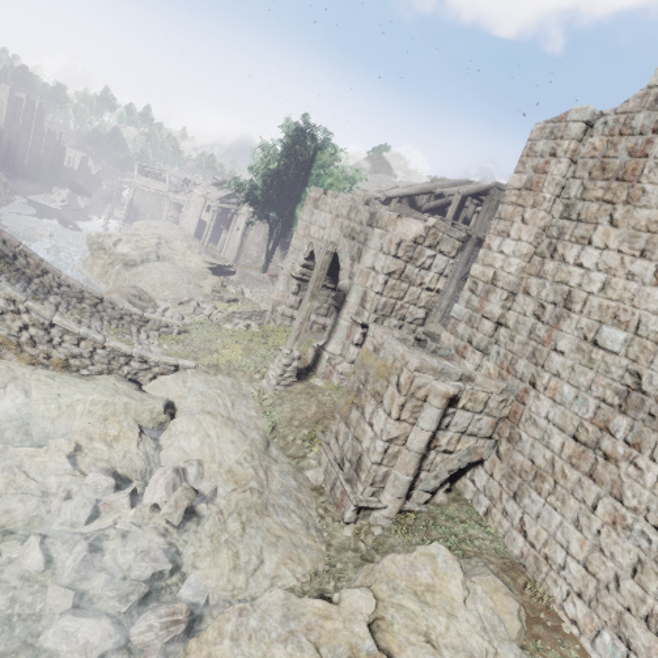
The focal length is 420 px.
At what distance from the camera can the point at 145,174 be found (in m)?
69.4

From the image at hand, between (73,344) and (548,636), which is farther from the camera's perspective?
(73,344)

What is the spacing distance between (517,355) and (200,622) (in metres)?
7.60

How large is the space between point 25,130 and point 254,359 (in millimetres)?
86587

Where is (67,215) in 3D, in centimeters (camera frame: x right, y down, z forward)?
(-3434, -1494, 5457)

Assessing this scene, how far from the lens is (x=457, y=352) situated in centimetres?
1008

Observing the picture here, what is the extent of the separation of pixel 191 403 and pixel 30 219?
137 ft

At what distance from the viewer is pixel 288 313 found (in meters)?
18.4

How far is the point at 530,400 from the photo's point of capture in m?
8.47

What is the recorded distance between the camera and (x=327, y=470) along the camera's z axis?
9.59 m

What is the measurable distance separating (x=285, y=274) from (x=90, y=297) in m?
7.72

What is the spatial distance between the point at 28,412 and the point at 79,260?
62.0ft

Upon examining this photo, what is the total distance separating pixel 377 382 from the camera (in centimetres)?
862

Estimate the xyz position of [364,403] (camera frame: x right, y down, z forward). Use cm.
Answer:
(75, 159, 891)

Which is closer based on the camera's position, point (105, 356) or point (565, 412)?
point (565, 412)

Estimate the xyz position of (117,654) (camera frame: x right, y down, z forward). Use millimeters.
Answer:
(-2927, 4502, 5723)

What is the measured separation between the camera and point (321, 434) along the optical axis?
10.1m

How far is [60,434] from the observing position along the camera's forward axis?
9.54m

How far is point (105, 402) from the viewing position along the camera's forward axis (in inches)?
392

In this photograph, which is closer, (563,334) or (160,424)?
(563,334)

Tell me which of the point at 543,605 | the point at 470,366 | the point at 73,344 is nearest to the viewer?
the point at 543,605

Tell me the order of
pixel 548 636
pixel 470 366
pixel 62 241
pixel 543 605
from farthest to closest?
1. pixel 62 241
2. pixel 470 366
3. pixel 543 605
4. pixel 548 636

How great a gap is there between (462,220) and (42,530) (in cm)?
3250
